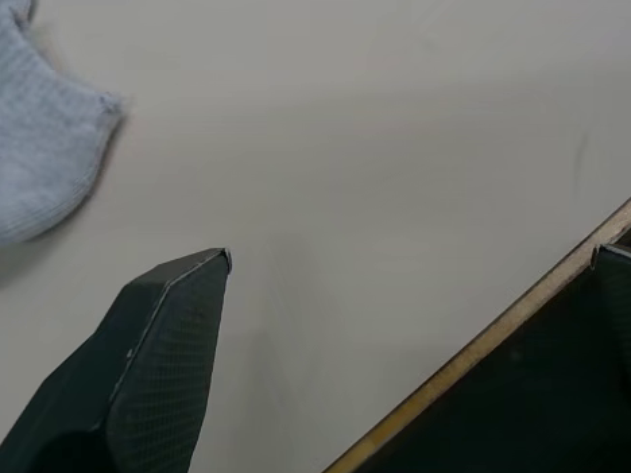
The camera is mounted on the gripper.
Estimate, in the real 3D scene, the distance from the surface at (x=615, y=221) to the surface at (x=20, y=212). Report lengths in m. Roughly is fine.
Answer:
0.15
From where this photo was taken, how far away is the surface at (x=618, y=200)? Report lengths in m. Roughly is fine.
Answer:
0.10
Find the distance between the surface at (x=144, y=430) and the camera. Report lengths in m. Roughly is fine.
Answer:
0.06
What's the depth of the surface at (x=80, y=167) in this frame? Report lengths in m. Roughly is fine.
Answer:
0.16
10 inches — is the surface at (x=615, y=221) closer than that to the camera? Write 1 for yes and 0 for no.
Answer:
1
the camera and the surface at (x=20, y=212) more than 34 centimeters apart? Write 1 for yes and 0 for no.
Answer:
0
